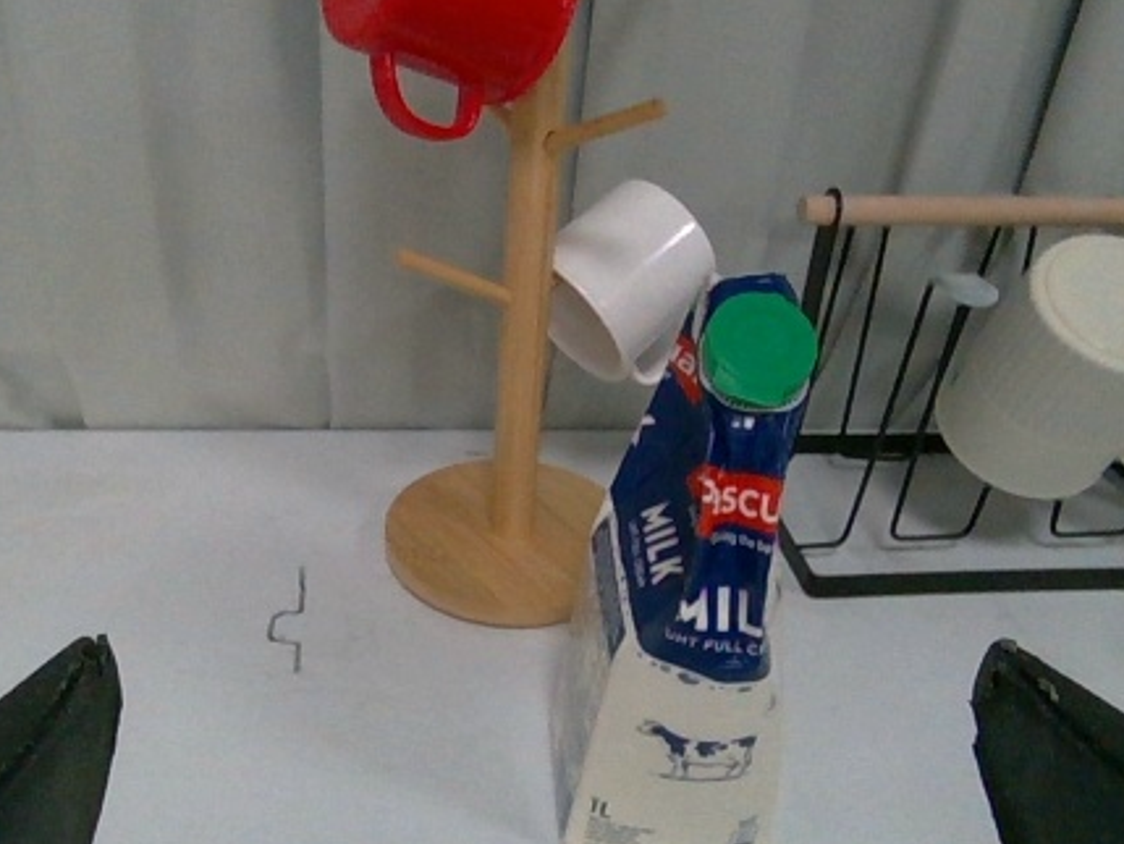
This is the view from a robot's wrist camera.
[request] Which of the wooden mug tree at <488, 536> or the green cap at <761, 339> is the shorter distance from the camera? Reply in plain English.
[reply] The green cap is nearer the lens.
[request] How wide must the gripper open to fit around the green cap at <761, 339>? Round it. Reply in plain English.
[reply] Best guess: 3 centimeters.
